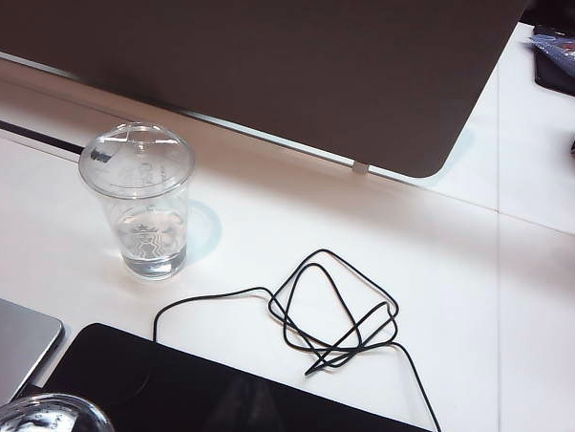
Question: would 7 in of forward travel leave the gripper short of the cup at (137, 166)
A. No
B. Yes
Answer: B

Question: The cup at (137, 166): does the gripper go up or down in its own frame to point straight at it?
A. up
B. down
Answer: B

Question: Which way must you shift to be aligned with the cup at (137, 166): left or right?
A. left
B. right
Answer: A

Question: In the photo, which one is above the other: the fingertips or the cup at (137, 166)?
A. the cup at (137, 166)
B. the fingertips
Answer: A

